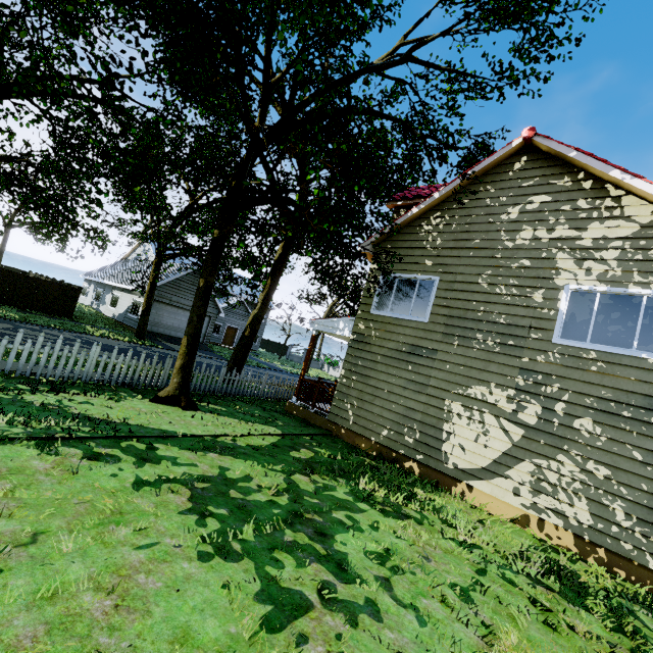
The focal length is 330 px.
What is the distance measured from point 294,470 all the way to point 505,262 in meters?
7.26

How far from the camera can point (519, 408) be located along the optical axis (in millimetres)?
7527

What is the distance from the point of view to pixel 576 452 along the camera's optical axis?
6.73m

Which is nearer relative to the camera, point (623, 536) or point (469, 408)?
point (623, 536)

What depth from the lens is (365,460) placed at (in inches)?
341

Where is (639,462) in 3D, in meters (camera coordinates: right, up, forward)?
(5.90, -2.57, 6.16)

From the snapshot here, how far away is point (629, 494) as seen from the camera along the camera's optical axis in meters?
6.14

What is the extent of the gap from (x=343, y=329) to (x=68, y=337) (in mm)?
13554

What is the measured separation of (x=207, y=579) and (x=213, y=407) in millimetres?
6726

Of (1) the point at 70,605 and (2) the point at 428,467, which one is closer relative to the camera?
(1) the point at 70,605

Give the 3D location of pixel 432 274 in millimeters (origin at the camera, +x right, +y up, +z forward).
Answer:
(3131, 1528, 9680)

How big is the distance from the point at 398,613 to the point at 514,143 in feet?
34.6

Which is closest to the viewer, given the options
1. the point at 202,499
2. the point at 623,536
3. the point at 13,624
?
the point at 13,624

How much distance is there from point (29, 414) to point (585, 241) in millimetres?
11753

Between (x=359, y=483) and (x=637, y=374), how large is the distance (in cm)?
596

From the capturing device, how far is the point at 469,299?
882cm

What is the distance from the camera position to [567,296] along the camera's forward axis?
7.50 meters

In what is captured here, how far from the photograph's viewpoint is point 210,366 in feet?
63.4

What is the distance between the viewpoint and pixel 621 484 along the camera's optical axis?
6.24m

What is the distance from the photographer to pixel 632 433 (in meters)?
6.32

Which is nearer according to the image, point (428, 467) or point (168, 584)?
point (168, 584)

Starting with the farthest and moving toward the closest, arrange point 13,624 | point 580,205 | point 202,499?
point 580,205
point 202,499
point 13,624

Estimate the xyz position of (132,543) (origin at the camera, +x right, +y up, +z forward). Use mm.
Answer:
(-2009, -2241, 3375)
